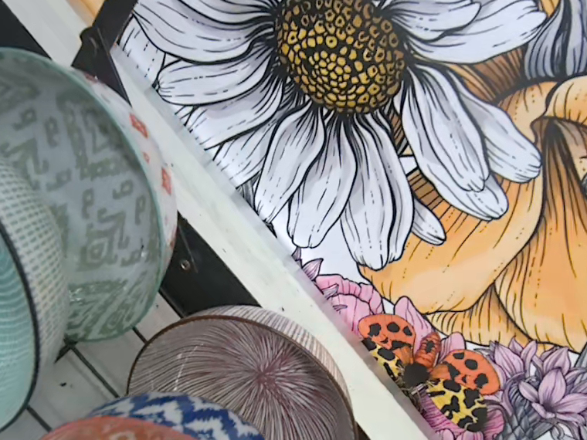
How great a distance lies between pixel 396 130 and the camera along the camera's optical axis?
0.420 metres

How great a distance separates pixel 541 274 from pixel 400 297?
0.115 metres

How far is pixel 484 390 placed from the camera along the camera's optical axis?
1.550 ft

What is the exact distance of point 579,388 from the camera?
17.29 inches

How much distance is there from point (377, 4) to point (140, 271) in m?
0.255

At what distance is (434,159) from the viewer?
1.372ft

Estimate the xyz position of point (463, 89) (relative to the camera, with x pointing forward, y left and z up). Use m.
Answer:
(0.396, -0.120, 0.082)

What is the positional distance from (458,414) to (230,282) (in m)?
0.327

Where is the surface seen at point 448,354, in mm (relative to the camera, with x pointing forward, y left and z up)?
(472, -143, -120)

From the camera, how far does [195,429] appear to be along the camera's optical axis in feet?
0.502

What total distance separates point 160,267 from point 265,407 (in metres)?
0.109

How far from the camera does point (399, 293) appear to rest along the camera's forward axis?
1.534 feet

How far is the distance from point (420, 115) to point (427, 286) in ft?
0.446

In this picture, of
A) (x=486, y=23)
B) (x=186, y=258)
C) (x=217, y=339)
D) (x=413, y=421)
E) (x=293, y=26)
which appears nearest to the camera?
(x=217, y=339)

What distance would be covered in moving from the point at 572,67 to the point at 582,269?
139 millimetres

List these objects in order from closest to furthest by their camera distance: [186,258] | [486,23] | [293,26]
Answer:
[186,258] < [486,23] < [293,26]

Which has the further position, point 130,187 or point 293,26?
point 293,26

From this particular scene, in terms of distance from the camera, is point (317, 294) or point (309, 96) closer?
point (309, 96)

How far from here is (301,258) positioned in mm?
491

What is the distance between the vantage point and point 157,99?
0.470m

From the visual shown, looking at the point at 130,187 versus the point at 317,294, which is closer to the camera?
the point at 130,187

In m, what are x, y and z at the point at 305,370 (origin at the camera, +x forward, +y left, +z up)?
(0.262, -0.006, -0.075)

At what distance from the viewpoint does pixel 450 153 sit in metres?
0.413
